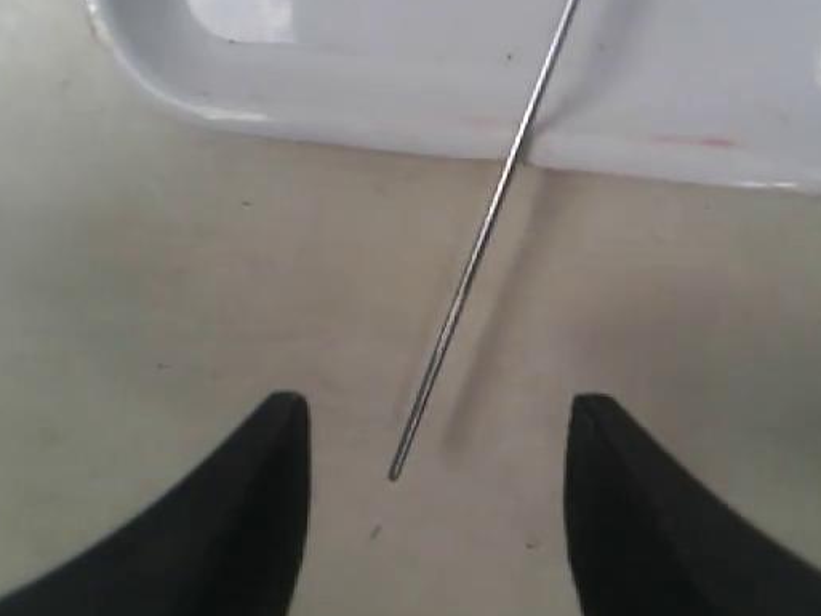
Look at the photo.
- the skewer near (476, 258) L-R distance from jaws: Right: 8mm
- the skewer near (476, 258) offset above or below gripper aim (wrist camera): Up: 6mm
